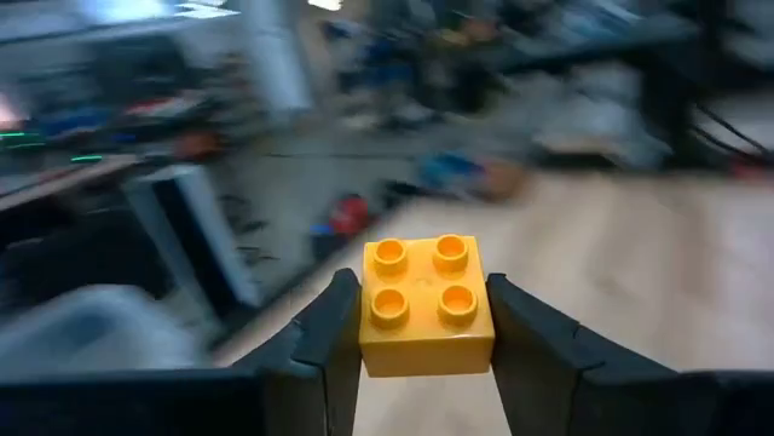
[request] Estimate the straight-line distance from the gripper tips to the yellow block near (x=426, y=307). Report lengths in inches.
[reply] 0.6
